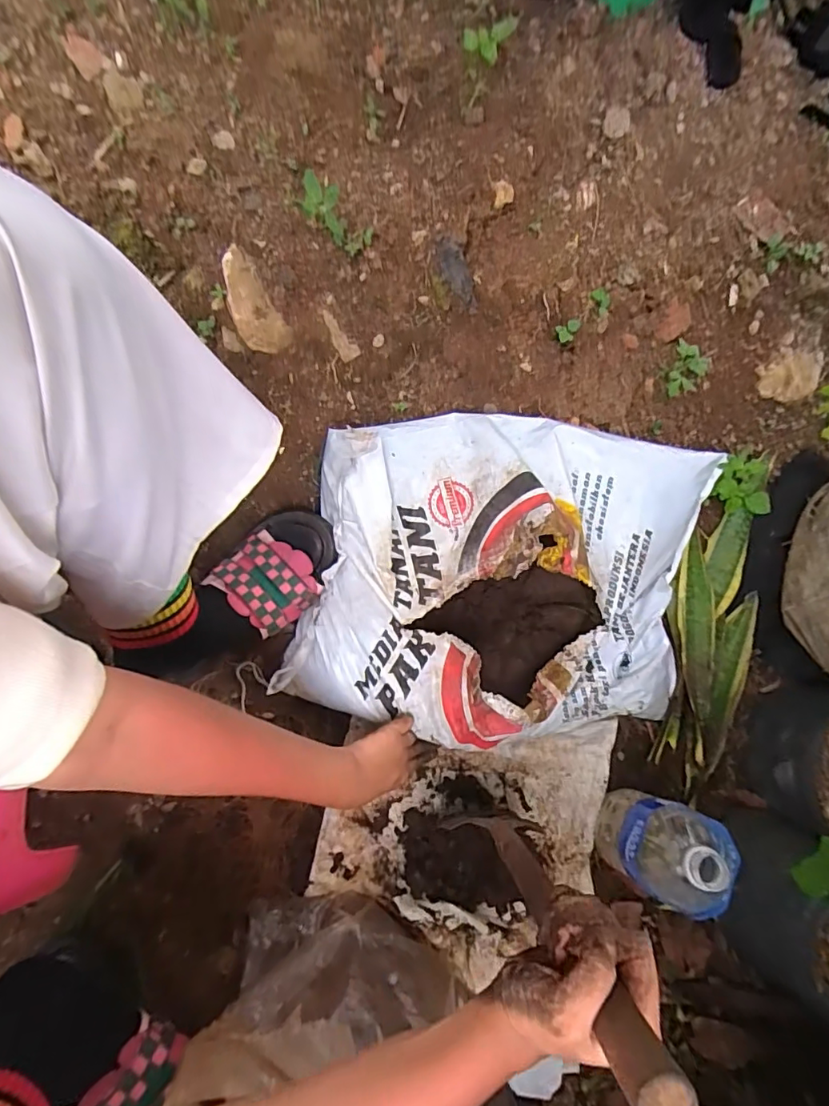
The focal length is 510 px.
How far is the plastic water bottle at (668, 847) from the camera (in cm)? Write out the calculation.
Edge pixels: (597, 818), (735, 885)
Physical size ~ 14.7 cm
Size in pixels = sqrt((735 - 597)**2 + (885 - 818)**2) = 153 px
Distance = focal length * physical size / size in pixels = 510 * 14.7 / 153 = 49.0 cm
